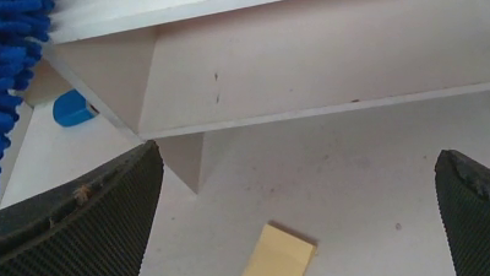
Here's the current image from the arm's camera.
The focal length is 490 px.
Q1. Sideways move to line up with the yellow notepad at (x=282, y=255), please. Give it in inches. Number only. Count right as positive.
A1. -0.7

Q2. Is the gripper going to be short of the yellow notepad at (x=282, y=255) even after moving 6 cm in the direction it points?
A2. Yes

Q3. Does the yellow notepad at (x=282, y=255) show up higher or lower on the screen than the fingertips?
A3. Lower

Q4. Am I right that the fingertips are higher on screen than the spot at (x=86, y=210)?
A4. Yes

